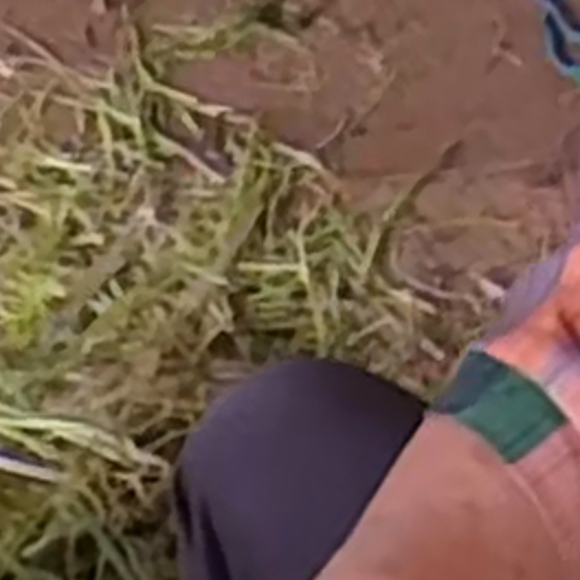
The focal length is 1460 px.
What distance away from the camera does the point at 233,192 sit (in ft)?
4.177

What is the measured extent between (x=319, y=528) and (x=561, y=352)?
216mm

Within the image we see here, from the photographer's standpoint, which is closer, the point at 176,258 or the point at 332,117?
the point at 176,258

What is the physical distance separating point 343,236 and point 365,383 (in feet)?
2.063

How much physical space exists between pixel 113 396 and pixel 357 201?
0.335 m

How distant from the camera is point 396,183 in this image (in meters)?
1.268

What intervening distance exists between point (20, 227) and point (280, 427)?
681 millimetres

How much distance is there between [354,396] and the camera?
59.3cm

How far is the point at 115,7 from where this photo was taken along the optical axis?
58.93 inches

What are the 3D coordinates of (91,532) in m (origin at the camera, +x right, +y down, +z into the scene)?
(-0.123, 0.151, 0.912)

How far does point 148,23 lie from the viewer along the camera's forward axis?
1460 millimetres

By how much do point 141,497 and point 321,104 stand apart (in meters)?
0.543

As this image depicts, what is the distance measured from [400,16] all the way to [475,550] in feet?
3.758

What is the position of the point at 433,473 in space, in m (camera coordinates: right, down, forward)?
(0.036, 0.046, 0.369)

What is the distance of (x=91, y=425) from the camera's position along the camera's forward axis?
97.9 centimetres

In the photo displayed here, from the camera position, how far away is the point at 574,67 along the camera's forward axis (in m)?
1.388

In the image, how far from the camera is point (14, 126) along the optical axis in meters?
1.331

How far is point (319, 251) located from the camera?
3.950ft

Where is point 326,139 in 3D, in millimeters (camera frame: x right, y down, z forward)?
(33, -138, 1335)
